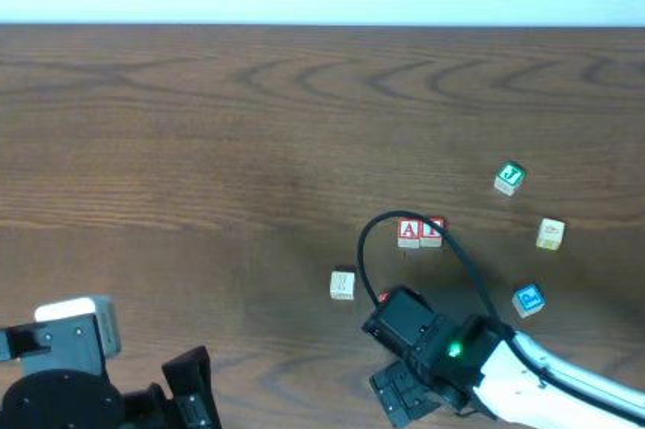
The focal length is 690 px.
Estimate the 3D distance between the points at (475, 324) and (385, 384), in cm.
20.3
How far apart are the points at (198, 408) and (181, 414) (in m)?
0.013
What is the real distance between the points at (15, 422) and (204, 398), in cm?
15.6
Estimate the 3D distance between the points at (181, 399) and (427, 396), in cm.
32.9
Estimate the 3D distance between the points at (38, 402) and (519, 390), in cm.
33.2
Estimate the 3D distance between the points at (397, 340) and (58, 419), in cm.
35.7
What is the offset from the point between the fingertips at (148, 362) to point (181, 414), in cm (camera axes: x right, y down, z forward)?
5.1, 2.7, -7.3
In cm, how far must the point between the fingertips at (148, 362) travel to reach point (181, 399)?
9.6
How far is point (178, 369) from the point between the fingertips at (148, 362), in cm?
9.6
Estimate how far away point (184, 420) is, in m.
0.477
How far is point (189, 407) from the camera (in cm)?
47.2
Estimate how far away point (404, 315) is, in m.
0.639
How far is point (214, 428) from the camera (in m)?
0.483
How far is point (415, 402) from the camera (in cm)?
74.6
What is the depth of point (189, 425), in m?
0.478
